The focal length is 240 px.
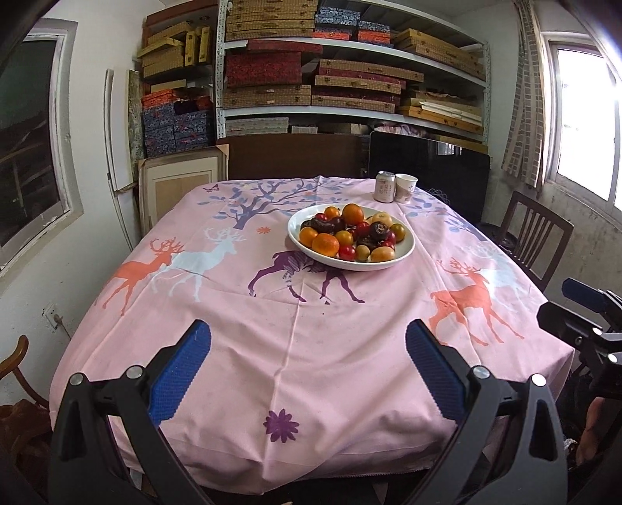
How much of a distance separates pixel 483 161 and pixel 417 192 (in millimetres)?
1086

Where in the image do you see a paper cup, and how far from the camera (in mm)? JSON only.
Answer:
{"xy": [405, 188], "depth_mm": 684}

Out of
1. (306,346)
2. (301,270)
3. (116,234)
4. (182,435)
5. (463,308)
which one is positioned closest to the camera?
(182,435)

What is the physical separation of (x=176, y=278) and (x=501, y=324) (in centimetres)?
54.3

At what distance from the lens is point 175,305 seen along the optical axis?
30.8 centimetres

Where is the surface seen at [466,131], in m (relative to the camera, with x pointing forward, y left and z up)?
(1.295, -1.170, 0.914)

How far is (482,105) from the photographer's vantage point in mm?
1195

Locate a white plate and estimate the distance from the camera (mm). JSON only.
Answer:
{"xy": [406, 251], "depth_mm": 430}

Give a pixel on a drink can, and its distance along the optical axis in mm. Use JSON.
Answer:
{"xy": [385, 187], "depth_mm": 692}

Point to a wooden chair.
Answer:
(535,241)

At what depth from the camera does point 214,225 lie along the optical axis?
1.744ft

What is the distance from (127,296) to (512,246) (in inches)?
69.32

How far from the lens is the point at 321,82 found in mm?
1149

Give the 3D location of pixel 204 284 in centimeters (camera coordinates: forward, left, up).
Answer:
(35.7, 16.5, -4.6)

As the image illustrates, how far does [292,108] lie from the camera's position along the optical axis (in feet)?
4.068

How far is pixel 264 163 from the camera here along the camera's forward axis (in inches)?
54.45

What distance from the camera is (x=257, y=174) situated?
1407 mm

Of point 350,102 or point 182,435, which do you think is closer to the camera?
point 182,435

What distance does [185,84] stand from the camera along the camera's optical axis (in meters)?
1.194

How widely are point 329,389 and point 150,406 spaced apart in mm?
201

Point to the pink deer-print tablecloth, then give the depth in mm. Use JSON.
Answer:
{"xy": [241, 342], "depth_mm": 272}

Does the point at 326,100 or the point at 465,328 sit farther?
the point at 326,100
